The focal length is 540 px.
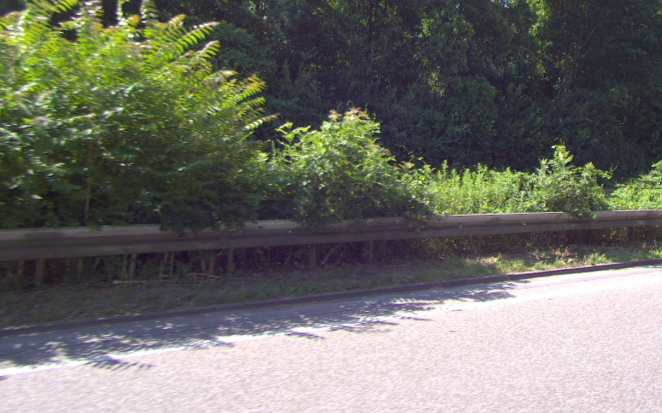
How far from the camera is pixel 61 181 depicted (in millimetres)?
5397

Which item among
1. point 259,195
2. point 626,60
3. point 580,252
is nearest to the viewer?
point 259,195

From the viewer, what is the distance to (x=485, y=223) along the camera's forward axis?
8.24 meters

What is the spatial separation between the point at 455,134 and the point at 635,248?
19486mm

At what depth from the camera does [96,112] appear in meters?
6.08

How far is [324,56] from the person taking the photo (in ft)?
92.4

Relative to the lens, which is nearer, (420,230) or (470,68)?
(420,230)

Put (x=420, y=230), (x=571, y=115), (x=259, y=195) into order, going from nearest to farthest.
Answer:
1. (x=259, y=195)
2. (x=420, y=230)
3. (x=571, y=115)

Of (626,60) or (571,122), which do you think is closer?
(571,122)

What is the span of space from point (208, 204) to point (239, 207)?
0.35 metres

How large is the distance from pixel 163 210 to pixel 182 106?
129cm

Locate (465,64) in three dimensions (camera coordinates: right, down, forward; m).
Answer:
(7.44, -7.55, 28.85)

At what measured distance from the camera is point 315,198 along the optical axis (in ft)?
23.0

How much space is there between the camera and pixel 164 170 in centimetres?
603

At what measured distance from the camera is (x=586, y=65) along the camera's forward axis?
39487 millimetres

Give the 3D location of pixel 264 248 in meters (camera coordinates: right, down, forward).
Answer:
(-0.95, 0.58, 8.02)

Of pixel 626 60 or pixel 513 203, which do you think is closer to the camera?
pixel 513 203

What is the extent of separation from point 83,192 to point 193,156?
121 centimetres

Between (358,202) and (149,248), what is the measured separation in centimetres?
265

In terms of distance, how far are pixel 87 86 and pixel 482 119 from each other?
2594 centimetres

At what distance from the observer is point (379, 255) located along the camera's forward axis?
7.84m

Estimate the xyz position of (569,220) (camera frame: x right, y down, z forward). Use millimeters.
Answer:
(4133, 234, 9055)

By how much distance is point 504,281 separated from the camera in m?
7.26
